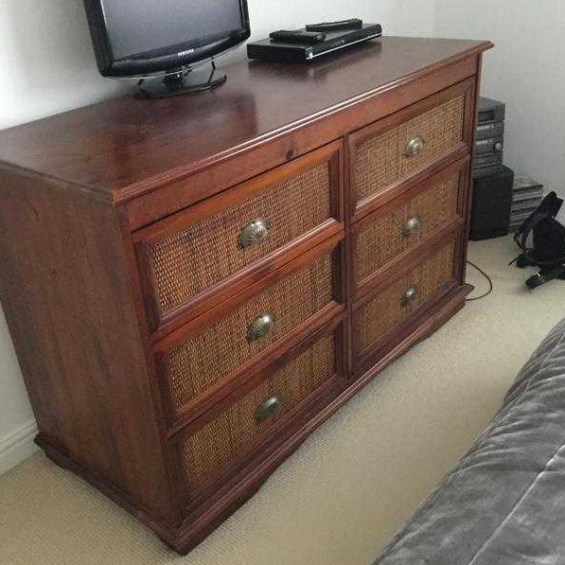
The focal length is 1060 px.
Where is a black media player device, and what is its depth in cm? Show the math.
Position in the image: (315, 48)
Endpoints: (249, 56), (382, 30)
Apparent size = sqrt((382 - 249)^2 + (56 - 30)^2) = 136 px
Actual size ≈ 35.9 cm
Distance from the camera = focal length * actual size / apparent size = 1060 * 35.9 / 136 = 279.8 cm
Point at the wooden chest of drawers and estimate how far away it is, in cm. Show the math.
Position in the image: (226, 265)
Endpoints: (33, 405), (487, 45)
Apparent size = sqrt((487 - 33)^2 + (405 - 45)^2) = 579 px
Actual size ≈ 129.9 cm
Distance from the camera = focal length * actual size / apparent size = 1060 * 129.9 / 579 = 237.8 cm
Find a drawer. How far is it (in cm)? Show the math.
Position in the image: (239, 231)
Endpoints: (147, 284), (340, 170)
Apparent size = sqrt((340 - 147)^2 + (284 - 170)^2) = 224 px
Actual size ≈ 47.3 cm
Distance from the camera = focal length * actual size / apparent size = 1060 * 47.3 / 224 = 223.8 cm
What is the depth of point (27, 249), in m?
2.283
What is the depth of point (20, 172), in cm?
212.3
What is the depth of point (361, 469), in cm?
257.9
